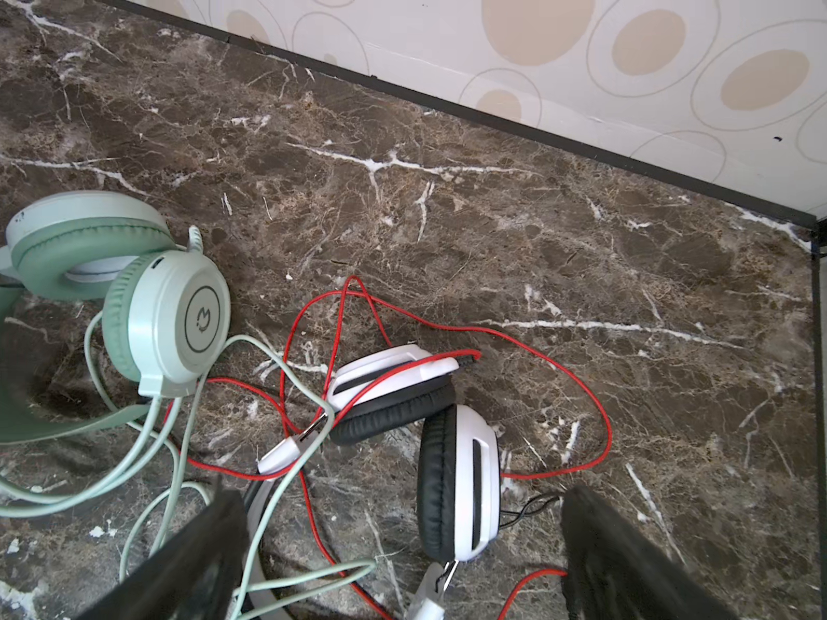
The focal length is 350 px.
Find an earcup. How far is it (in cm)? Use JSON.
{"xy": [436, 469], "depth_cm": 22.2}
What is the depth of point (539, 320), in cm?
35.3
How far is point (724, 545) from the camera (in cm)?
30.7
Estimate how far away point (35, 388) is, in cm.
31.3
